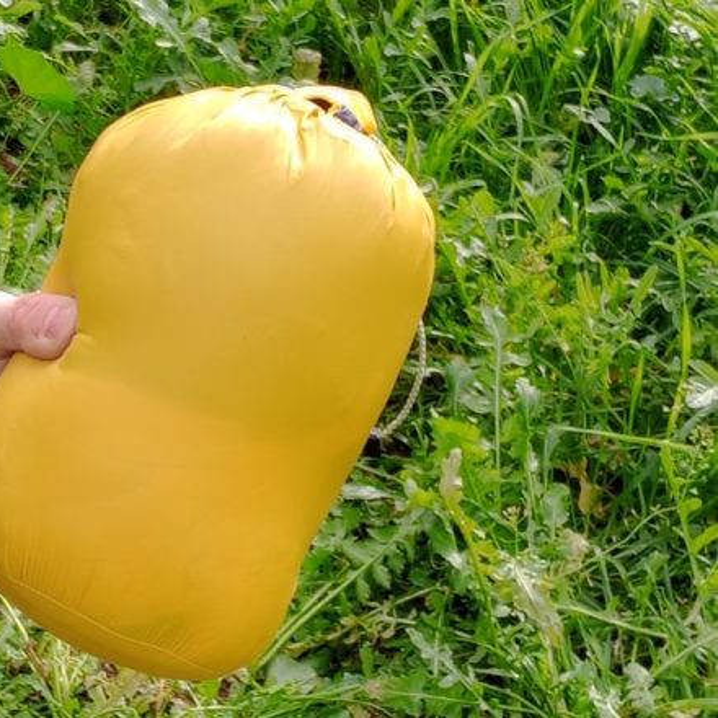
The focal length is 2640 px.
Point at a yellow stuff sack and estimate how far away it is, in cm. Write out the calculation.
Location: (198, 376)
Opposite edges: (80, 645), (325, 87)
Apparent size = sqrt((325 - 80)^2 + (645 - 87)^2) = 609 px
Physical size: about 27.6 cm
Distance from the camera = focal length * physical size / apparent size = 2640 * 27.6 / 609 = 119.6 cm
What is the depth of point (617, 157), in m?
1.914
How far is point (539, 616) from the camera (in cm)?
149.6
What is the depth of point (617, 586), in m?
1.647
